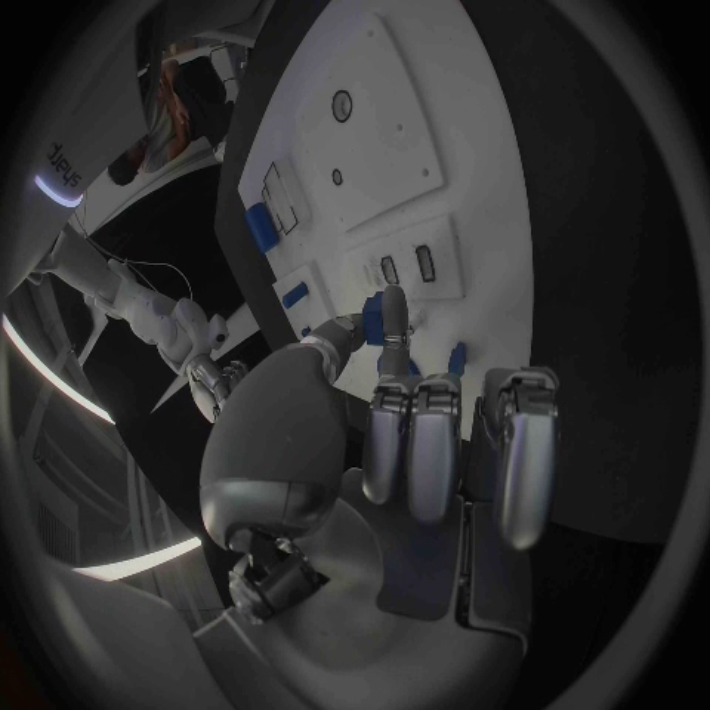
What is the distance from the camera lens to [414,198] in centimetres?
12.9

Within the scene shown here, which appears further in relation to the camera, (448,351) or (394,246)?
(448,351)

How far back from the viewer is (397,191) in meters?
0.127

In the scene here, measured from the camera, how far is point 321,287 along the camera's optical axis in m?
0.262

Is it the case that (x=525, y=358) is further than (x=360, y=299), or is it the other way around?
(x=360, y=299)

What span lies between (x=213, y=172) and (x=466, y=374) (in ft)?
6.075

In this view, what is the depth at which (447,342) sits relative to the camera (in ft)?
0.584

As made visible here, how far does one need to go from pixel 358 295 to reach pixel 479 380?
5.84 inches

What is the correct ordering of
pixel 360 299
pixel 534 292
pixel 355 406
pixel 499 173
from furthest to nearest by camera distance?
pixel 355 406 > pixel 360 299 > pixel 534 292 > pixel 499 173

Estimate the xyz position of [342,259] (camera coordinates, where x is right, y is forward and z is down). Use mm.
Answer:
(-18, 216, -87)

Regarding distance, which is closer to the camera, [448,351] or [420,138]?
[420,138]

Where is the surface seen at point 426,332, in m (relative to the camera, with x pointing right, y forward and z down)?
(0.067, 0.189, -0.019)

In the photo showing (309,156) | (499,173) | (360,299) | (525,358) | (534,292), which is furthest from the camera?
(360,299)

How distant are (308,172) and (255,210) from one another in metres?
0.118

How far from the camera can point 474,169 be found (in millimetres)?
92

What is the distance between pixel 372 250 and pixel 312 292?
12.4cm

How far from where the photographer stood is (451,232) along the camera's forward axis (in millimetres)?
119

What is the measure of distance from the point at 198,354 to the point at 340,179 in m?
0.385

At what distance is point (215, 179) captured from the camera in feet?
3.413

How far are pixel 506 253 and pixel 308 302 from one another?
0.256 metres

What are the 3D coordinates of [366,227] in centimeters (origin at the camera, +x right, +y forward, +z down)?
(0.7, 17.3, -9.7)

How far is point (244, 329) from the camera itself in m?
1.383

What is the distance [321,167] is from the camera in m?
0.156
